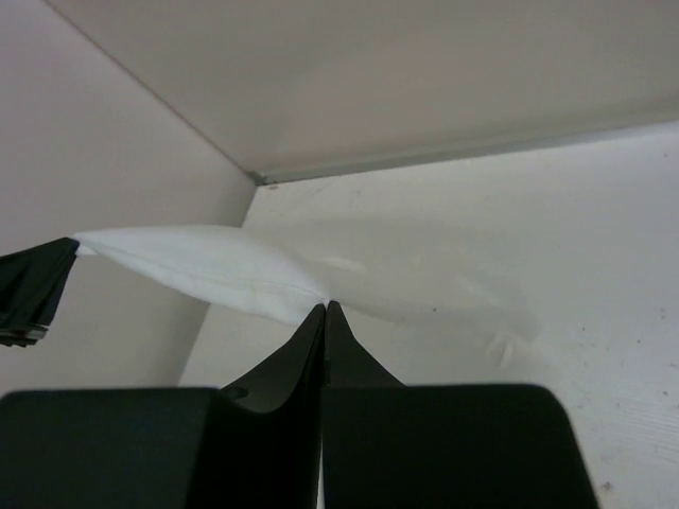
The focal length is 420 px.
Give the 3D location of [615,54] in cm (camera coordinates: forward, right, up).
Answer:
(47.7, 31.8, 23.6)

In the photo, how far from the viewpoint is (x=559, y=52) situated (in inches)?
19.45

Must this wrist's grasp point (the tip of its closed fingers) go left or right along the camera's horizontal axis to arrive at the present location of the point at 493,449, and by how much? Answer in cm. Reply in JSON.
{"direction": "right", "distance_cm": 1.6}

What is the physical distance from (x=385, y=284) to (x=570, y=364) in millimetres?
278

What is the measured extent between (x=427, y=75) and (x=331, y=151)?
0.931 feet

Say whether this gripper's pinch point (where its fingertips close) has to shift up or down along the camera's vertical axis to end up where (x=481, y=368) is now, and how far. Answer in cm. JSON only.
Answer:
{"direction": "down", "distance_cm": 11.8}

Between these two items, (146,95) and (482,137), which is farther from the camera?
(146,95)

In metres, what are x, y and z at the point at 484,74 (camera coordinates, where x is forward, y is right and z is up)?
(0.555, 0.192, 0.246)

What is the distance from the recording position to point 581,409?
0.442 m

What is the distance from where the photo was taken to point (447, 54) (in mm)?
544

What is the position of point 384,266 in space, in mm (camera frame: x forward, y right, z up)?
(673, 69, -14)

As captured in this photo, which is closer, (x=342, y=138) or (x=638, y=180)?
(x=638, y=180)

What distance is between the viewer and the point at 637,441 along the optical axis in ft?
1.332

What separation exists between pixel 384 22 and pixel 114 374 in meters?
0.777

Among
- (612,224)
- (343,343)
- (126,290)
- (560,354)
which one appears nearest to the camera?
(343,343)

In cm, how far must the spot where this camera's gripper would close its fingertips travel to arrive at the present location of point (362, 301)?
51.2

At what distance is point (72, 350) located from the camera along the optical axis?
746mm

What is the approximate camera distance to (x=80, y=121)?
0.743 m

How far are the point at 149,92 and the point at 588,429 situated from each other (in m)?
0.924

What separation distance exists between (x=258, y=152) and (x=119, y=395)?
0.932 metres

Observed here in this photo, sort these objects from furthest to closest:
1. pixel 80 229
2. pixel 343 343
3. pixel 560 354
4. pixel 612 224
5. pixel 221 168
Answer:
pixel 221 168 → pixel 80 229 → pixel 612 224 → pixel 560 354 → pixel 343 343

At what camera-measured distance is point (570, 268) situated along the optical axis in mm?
512

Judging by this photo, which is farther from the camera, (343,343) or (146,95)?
(146,95)

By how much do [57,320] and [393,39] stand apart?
0.715 m

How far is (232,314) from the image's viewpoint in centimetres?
82.6

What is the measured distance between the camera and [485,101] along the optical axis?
0.596 m

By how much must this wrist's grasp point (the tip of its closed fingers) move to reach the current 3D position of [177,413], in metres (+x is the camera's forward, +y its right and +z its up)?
(-0.116, -0.008, 0.007)
